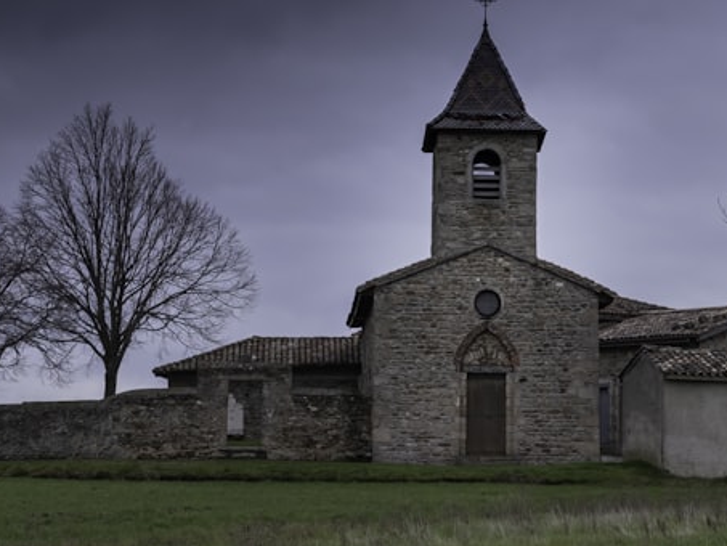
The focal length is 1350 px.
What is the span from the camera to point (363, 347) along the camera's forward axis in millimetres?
41303

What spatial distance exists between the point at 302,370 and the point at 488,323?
345 inches

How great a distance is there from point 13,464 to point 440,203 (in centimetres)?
1397

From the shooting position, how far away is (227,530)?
18.2m

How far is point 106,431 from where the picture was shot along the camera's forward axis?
35.9 m

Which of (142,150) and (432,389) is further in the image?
(142,150)

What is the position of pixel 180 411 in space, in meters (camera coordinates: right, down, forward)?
(-4.74, 3.62, 35.82)

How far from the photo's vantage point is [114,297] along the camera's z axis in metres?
44.2

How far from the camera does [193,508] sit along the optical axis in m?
22.7

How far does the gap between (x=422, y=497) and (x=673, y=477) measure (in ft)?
28.7

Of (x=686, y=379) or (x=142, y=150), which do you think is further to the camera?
(x=142, y=150)

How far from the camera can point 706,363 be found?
109 feet

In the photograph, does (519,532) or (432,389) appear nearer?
(519,532)

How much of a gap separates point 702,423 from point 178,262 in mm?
19492

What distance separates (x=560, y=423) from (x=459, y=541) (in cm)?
2272

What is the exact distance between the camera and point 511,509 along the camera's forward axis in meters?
19.2

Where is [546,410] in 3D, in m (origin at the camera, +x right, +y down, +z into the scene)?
(4.93, 3.70, 36.18)

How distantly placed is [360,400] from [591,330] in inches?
259

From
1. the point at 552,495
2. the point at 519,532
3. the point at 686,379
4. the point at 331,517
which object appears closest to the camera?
the point at 519,532

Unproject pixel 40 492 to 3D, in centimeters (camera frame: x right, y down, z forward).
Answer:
(-620, 423, 2678)

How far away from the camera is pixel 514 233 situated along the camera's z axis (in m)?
39.8

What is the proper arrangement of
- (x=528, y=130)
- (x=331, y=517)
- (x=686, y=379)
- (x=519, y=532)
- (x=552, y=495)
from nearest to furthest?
(x=519, y=532)
(x=331, y=517)
(x=552, y=495)
(x=686, y=379)
(x=528, y=130)

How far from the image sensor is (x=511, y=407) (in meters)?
36.2
